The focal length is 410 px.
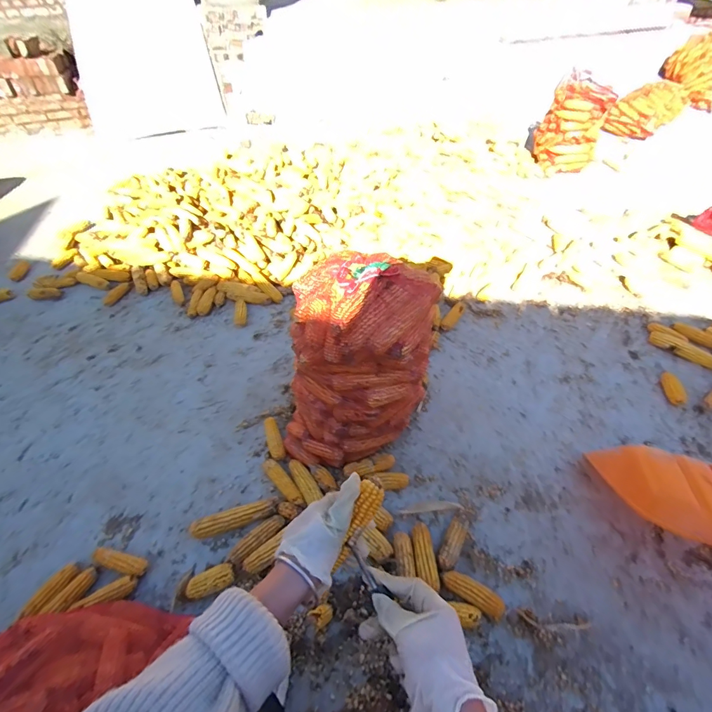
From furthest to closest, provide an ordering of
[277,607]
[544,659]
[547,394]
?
[547,394] → [544,659] → [277,607]

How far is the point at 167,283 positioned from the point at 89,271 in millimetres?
405

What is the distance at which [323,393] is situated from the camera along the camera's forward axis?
37.92 inches

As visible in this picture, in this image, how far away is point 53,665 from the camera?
2.383 ft

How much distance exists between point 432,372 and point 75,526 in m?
1.100

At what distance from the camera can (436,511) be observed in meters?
1.032

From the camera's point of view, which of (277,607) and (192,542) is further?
(192,542)

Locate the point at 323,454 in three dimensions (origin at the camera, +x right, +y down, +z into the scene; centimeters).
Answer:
(-8.4, 25.3, 105.4)

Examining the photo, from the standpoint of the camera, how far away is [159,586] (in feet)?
3.031

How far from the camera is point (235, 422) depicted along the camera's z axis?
1.257 m

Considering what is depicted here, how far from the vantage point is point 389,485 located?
1040 millimetres

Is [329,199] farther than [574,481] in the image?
Yes

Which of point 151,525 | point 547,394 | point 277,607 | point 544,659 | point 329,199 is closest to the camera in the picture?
point 277,607

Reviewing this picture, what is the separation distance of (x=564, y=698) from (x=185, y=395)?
1223 millimetres

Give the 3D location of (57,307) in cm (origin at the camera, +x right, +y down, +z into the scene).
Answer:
(-124.1, -20.2, 169.4)

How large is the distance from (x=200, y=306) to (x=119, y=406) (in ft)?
1.722

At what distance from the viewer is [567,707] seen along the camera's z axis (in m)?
0.762

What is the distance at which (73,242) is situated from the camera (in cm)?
207.1

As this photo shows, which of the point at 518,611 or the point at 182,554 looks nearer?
the point at 518,611

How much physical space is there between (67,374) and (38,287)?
53.9 cm

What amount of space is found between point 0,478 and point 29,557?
0.316 meters

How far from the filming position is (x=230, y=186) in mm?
2417

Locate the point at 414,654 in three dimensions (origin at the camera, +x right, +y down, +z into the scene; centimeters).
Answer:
(4.9, 25.3, 34.5)
